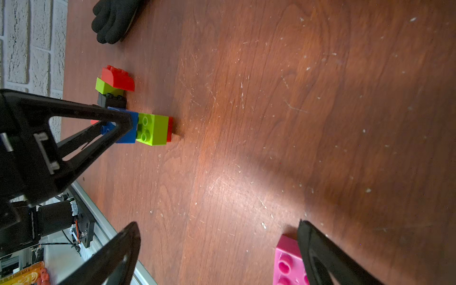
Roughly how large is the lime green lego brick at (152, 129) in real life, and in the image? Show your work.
Real size: about 3.3 cm
Edge pixels: (137, 128), (167, 131)
Apparent size = sqrt((167 - 137)^2 + (131 - 128)^2) = 30 px
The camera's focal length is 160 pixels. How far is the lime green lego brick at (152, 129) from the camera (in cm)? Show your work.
Depth = focal length * real size / apparent size = 160 * 3.3 / 30 = 17.6 cm
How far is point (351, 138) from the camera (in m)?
0.109
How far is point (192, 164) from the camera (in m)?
0.188
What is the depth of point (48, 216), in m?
0.350
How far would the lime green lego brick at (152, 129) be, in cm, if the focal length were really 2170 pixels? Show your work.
Depth = focal length * real size / apparent size = 2170 * 3.3 / 30 = 238.7 cm
